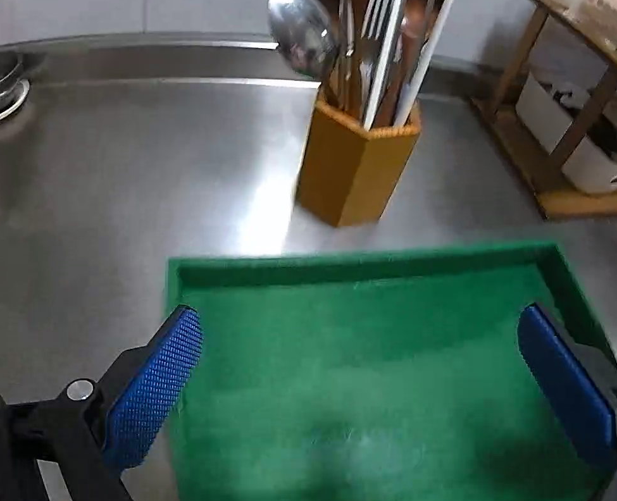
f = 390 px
### camera to pixel (78,62) distance pls
It's roughly 35.7 cm from the lens.

### Please tell me whether pixel (464,236) or pixel (325,307) is farther from the camera.
Pixel (464,236) is the farther one.

### Pixel (78,62) is how far from pixel (325,307)?
Roughly 38.6 cm.

### depth of pixel (489,331)
27.5 cm, roughly.

### Quick one: depth of pixel (584,183)?
40.0 cm from the camera.

### Estimate depth: pixel (351,274).
About 27.2 cm from the camera.

### Checking: how far is pixel (207,315) from my camera right now?
24.8 cm.

### Give the 3D distance separating pixel (489,331) and pixel (207,315).
The distance is about 20.7 cm.

